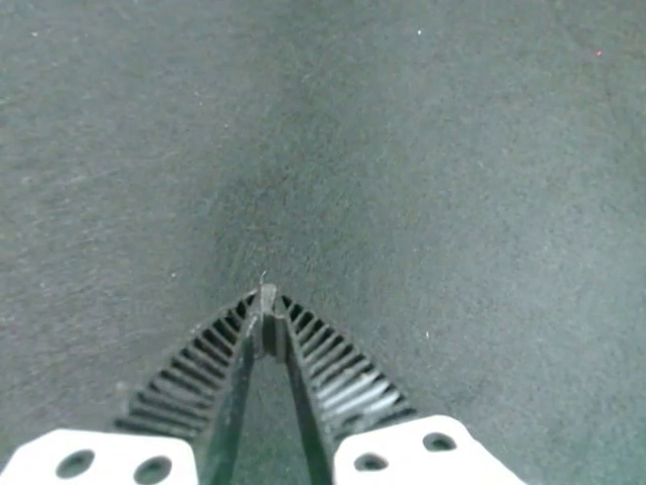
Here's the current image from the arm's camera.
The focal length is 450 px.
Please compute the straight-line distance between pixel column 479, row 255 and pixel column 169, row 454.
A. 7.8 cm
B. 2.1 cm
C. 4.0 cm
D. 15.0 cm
D.
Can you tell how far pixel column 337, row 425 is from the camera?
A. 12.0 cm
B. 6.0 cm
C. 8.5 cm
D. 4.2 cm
C.
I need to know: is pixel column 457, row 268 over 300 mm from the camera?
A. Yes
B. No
B.
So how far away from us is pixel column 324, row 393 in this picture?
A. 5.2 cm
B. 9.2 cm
B.
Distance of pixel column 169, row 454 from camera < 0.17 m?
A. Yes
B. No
A.
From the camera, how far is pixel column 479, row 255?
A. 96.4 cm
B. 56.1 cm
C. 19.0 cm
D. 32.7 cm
C.
